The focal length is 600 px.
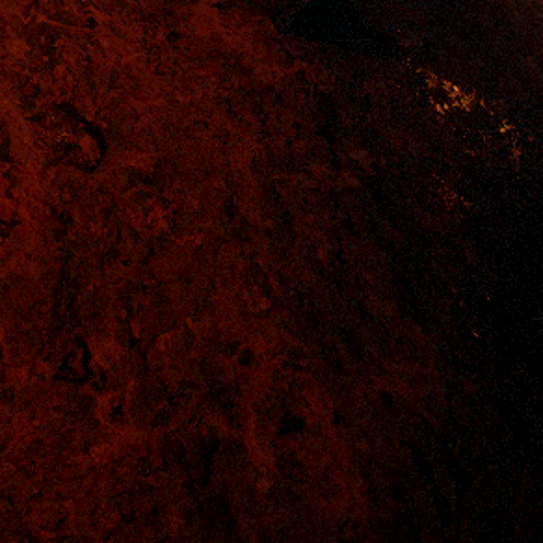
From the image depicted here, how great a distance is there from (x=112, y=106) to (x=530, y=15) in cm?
360

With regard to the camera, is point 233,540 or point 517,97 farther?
point 517,97

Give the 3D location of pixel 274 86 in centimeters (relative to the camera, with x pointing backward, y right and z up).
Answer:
(-265, 1, 86)

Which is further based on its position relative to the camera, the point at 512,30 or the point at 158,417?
the point at 512,30

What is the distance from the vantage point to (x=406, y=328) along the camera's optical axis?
2571mm

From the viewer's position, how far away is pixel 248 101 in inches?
102

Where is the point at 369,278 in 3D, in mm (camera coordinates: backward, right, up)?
(-2589, 393, -4)

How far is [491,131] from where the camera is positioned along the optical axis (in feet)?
11.8

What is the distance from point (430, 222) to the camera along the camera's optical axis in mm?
2924

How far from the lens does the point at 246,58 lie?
2609 mm

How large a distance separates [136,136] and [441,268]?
149cm

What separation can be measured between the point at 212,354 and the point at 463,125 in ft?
7.23

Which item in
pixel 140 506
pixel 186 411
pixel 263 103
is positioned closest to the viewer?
pixel 140 506

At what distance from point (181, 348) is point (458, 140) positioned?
7.08 ft

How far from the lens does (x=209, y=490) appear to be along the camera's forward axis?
1.98 m

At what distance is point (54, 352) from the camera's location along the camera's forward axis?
6.15ft

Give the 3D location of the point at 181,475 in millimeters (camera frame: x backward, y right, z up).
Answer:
(-1965, -288, -598)

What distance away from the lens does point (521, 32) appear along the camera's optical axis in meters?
4.12

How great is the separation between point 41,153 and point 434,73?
8.02ft

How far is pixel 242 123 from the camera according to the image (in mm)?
2515

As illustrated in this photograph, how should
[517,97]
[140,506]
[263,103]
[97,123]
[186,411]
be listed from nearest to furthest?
[140,506] → [186,411] → [97,123] → [263,103] → [517,97]

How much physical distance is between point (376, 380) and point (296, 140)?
105 cm

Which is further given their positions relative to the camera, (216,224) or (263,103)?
(263,103)
